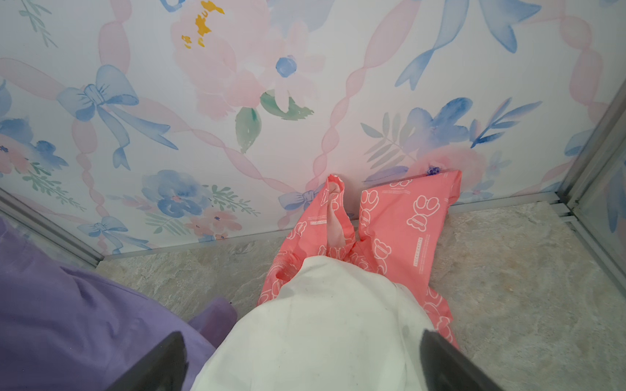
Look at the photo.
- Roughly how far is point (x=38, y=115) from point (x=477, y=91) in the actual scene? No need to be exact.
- 0.74 m
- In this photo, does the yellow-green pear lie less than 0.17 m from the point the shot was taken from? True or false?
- I don't see a yellow-green pear.
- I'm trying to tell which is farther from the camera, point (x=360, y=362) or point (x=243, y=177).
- Point (x=243, y=177)
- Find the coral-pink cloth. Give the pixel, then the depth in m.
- (x=401, y=220), 0.42 m
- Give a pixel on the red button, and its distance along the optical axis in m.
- I can't find the red button in this picture.
